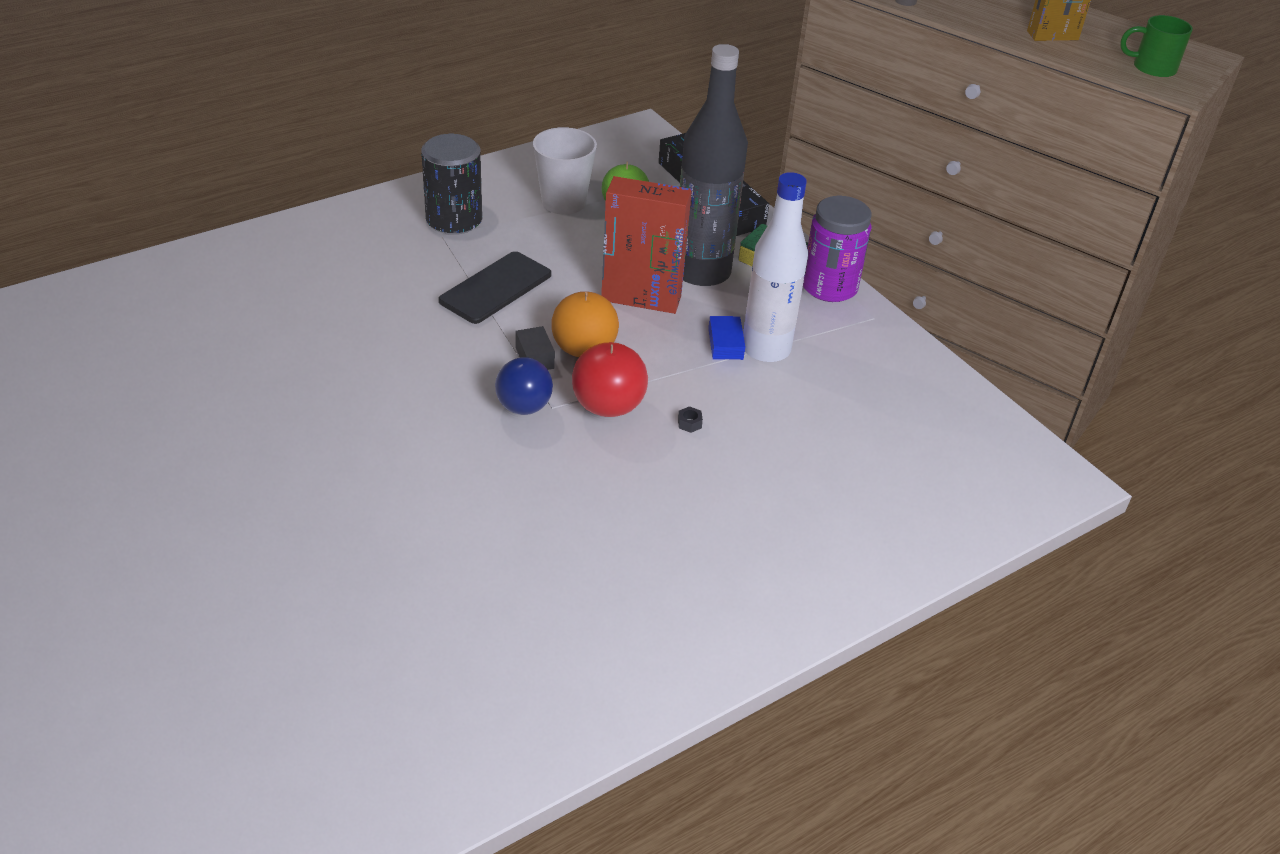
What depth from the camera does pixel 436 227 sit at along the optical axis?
1693 mm

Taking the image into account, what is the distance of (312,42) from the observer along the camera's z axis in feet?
13.144

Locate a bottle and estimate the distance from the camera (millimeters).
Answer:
(777, 276), 1460 millimeters

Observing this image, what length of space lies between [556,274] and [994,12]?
1.299 m

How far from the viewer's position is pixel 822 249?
1.587 m

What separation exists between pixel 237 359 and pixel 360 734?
542 millimetres

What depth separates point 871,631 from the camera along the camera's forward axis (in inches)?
49.43

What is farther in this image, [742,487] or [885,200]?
[885,200]

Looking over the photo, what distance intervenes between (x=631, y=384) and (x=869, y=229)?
38.9 centimetres

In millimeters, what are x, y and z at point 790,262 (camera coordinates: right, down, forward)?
(167, -183, 1450)

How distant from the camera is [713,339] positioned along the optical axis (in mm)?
1538

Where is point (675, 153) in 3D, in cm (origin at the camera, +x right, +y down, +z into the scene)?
(4.9, -37.8, 180.5)

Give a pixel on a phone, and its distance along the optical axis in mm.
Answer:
[494, 287], 1607 mm

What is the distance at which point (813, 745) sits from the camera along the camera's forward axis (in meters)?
2.241

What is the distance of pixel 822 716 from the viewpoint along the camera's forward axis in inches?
90.02

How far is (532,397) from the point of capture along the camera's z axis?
4.643 ft

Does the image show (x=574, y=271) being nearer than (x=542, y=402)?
No

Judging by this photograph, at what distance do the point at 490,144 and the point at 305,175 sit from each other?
51.4 cm

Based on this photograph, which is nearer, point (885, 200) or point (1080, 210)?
point (1080, 210)
